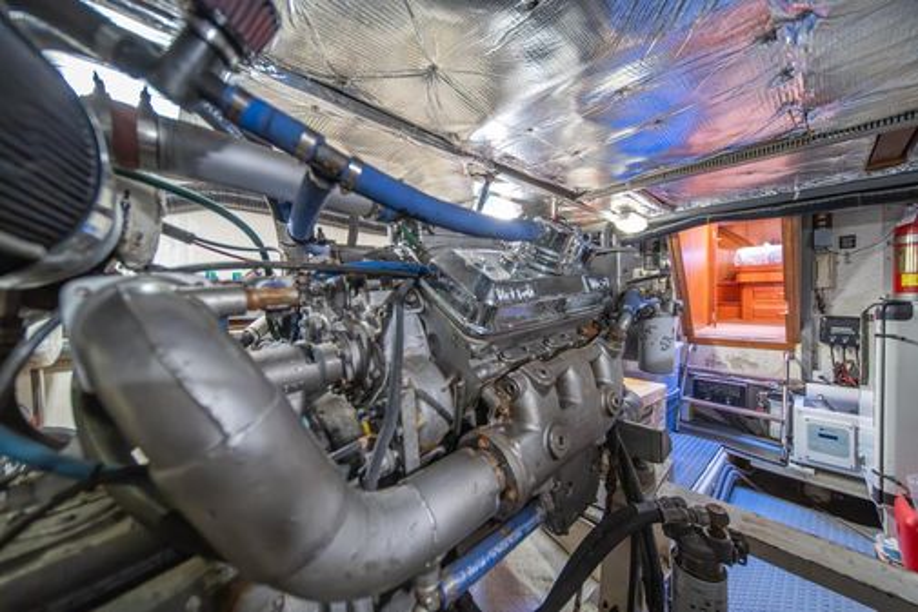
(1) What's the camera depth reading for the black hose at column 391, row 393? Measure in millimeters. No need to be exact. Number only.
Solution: 736
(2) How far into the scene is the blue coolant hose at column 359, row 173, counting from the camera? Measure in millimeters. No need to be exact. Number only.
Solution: 680
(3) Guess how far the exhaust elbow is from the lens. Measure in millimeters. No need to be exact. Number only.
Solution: 442
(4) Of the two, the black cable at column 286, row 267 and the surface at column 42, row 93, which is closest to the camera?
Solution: surface at column 42, row 93
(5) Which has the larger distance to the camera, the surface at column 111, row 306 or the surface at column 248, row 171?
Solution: surface at column 248, row 171
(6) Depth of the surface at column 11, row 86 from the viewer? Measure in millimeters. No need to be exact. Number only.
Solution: 437
